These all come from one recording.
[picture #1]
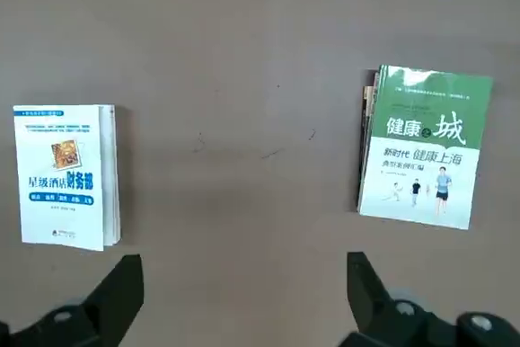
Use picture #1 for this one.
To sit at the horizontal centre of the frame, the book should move right.
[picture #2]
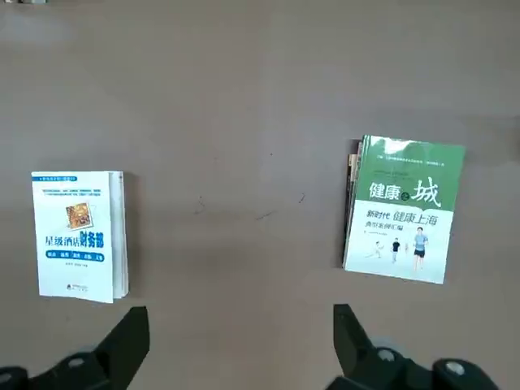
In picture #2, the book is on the left.
